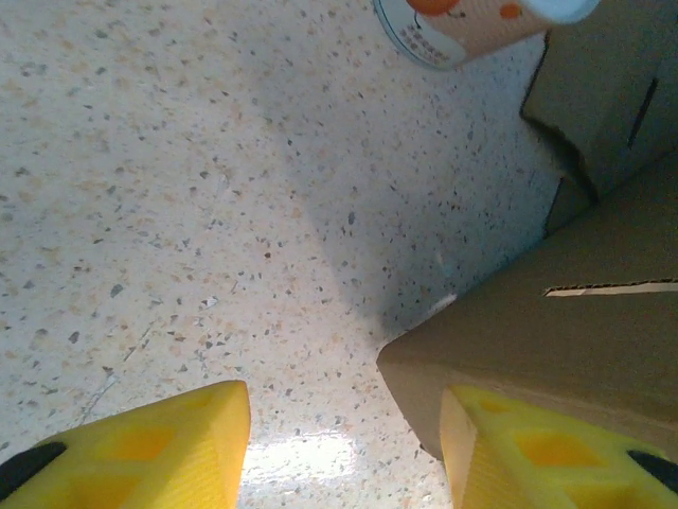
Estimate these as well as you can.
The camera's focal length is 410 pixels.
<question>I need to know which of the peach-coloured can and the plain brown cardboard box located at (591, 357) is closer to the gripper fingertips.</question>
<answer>The plain brown cardboard box</answer>
